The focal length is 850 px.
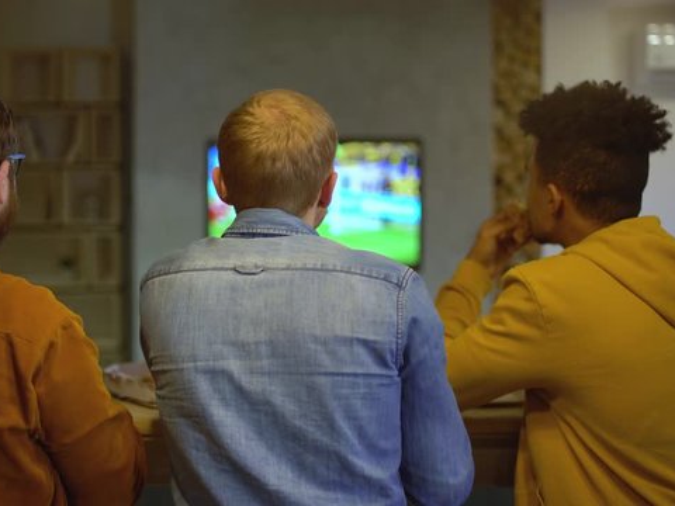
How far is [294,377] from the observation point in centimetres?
95

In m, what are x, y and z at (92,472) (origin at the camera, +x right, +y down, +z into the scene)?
(-0.30, 0.27, 1.03)

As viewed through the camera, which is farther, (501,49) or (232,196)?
(501,49)

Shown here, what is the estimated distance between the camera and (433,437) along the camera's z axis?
1030 mm

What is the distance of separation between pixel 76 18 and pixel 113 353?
1.94m

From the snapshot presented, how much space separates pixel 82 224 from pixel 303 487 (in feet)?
13.4

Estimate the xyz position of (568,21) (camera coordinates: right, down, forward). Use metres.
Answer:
(0.87, -0.87, 3.24)

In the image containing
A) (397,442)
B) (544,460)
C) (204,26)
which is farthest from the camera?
(204,26)

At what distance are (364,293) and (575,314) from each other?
0.40 meters

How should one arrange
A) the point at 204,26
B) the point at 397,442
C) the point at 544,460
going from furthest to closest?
the point at 204,26, the point at 544,460, the point at 397,442

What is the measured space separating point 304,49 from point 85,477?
150 inches

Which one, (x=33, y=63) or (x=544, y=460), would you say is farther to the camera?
(x=33, y=63)

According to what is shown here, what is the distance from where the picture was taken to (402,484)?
3.54ft

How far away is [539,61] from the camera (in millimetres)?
4800

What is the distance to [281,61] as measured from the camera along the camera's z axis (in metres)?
4.57

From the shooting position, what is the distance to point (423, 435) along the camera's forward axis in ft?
3.38

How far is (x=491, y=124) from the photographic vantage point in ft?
15.5

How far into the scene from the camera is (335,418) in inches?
37.5

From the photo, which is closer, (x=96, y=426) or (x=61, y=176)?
(x=96, y=426)

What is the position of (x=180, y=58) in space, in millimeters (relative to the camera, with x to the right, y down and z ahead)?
(-839, -1042, 4515)

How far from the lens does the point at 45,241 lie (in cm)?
488

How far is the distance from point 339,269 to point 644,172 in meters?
0.66

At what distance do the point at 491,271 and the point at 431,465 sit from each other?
65 centimetres
